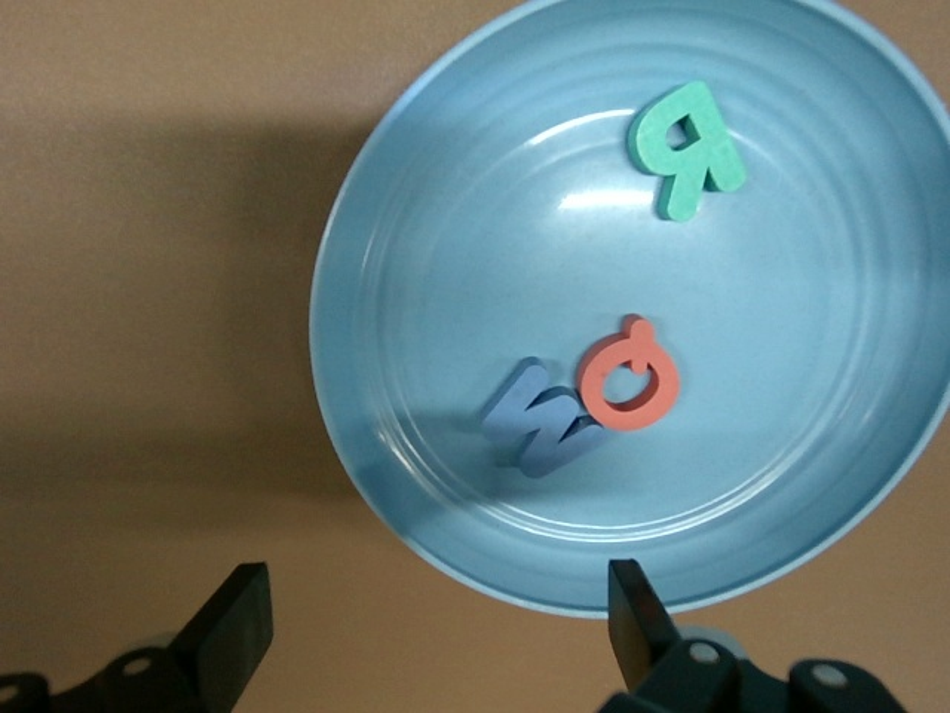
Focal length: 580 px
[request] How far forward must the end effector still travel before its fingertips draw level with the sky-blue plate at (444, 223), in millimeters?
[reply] 21 mm.
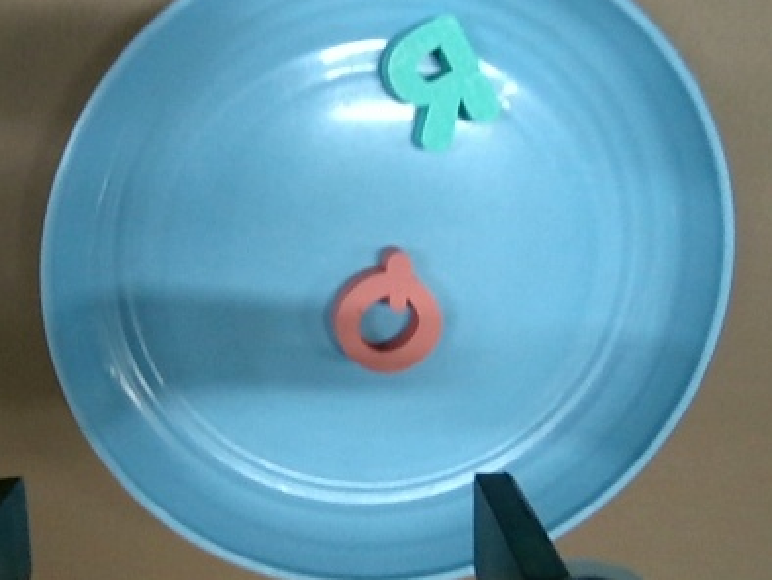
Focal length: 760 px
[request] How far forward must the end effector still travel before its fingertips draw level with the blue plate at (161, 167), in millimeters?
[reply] 61 mm.
